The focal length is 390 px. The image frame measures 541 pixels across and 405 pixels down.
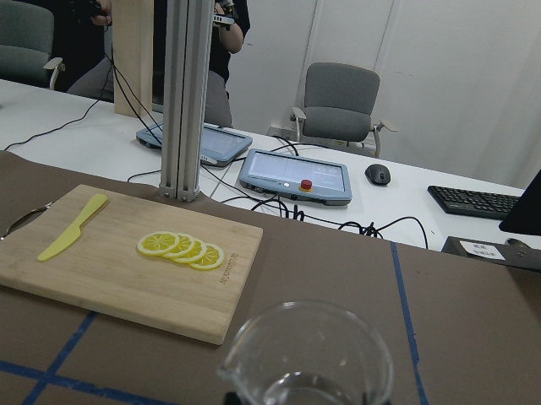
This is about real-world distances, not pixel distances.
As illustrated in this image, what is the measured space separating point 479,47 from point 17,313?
2.564 metres

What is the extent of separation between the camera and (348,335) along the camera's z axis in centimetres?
50.4

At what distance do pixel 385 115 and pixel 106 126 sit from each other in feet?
5.958

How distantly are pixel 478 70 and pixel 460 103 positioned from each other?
0.679 feet

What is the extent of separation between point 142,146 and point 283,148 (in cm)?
43.7

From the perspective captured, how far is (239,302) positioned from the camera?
523mm

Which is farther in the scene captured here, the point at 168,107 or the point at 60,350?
the point at 168,107

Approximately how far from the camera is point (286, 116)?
2.592 meters

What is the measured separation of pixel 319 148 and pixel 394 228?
18.38 inches

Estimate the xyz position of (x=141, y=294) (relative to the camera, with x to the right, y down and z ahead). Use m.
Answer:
(-0.161, 0.116, 0.483)

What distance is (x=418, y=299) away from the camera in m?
0.590

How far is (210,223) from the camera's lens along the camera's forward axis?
2.104 ft

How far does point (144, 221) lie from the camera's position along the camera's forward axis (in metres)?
0.616

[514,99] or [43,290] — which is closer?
[43,290]

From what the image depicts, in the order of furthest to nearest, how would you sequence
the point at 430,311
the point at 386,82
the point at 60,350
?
the point at 386,82, the point at 430,311, the point at 60,350

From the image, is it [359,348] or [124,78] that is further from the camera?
[124,78]

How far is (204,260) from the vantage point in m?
0.553

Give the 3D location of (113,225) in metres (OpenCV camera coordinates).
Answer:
(-0.239, 0.037, 0.592)

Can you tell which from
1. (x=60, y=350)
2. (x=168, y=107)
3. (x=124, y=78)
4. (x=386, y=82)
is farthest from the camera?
(x=386, y=82)

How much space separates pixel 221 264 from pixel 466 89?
92.14 inches

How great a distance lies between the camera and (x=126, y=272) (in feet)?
1.674

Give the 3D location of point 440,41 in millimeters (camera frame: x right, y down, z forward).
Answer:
(985, -930, 2271)

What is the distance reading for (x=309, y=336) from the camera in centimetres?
49.2
